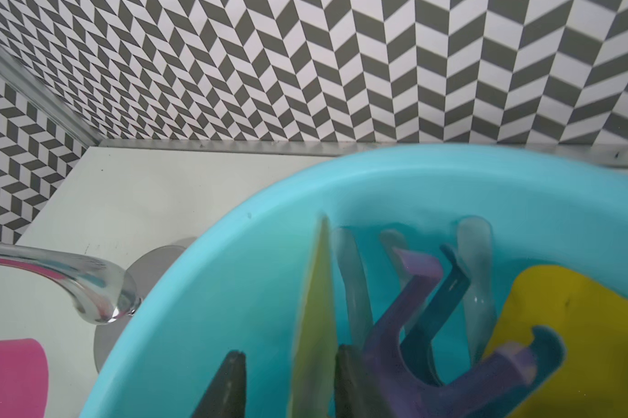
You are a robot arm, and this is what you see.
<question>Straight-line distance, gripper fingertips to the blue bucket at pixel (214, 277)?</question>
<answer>1.9 in away.</answer>
